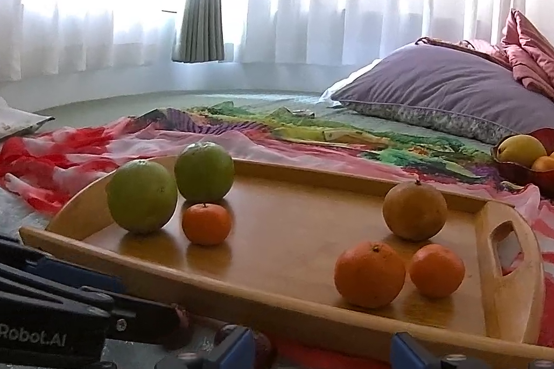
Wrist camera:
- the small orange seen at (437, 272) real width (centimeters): 3.4
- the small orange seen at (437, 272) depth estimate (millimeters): 233
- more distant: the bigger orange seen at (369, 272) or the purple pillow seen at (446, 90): purple pillow
